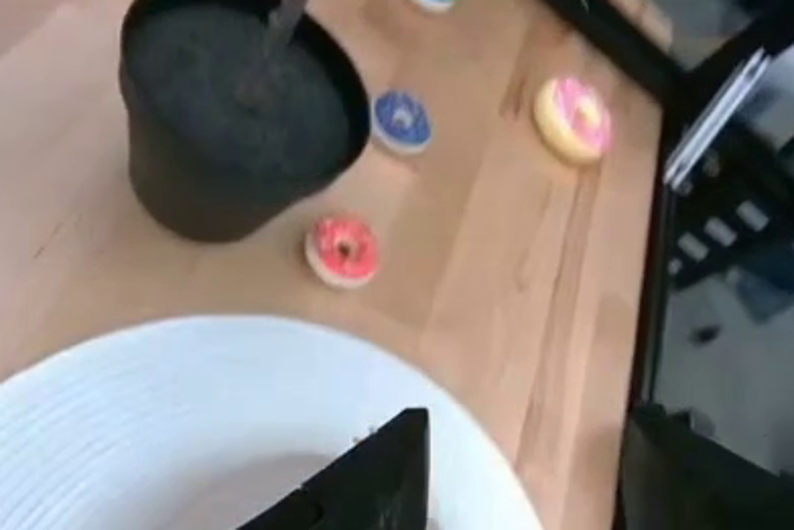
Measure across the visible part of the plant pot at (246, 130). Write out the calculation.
Actual size ≈ 11.8 cm
Edge pixels: (126, 108), (368, 108)
Size in the image = 368 - 126 = 242 px
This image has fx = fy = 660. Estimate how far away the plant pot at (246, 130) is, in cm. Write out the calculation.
Distance from the camera = focal length × actual size / size in the image = 660 × 11.8 / 242 = 32.2 cm
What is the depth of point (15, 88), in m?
0.342
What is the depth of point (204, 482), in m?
0.322
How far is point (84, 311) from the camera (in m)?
0.322
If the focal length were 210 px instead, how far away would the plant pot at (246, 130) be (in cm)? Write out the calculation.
Distance from the camera = focal length × actual size / size in the image = 210 × 11.8 / 242 = 10.2 cm
